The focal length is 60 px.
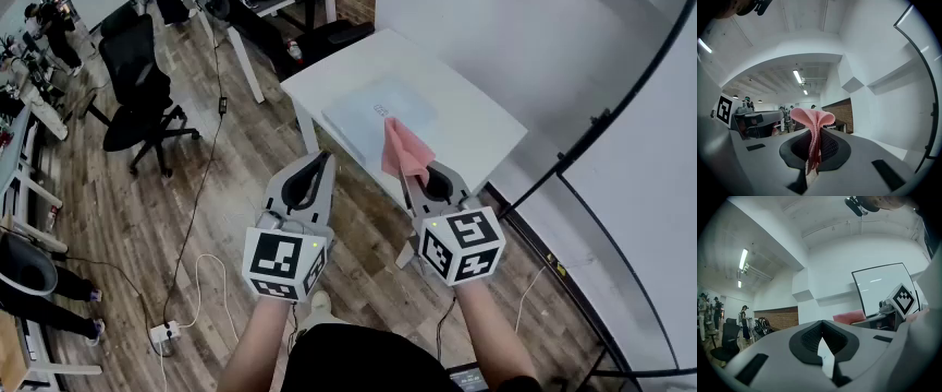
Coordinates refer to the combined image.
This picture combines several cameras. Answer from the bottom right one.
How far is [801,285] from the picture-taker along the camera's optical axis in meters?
1.044

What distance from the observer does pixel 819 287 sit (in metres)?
1.098

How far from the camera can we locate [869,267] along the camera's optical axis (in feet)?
2.753

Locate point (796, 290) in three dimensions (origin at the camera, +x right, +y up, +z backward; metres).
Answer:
(-0.466, 0.038, -1.054)

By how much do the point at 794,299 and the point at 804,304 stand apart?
14.18 inches

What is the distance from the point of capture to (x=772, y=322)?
165.4 cm

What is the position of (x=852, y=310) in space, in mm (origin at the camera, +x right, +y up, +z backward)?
(572, -312, -919)

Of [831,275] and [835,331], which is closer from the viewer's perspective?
[835,331]

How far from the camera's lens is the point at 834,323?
0.292 ft

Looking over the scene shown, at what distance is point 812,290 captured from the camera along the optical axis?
103.7cm

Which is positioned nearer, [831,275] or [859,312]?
[859,312]

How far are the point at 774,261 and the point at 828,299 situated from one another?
8.104 ft

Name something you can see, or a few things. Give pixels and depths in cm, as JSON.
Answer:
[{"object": "cloth", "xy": [848, 318], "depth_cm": 15.4}]

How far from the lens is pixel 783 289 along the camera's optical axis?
158.5 cm

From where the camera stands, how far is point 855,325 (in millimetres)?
136

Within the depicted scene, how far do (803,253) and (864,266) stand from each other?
1.394m

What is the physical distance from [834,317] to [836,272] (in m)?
1.018

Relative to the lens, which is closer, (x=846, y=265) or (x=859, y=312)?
(x=859, y=312)
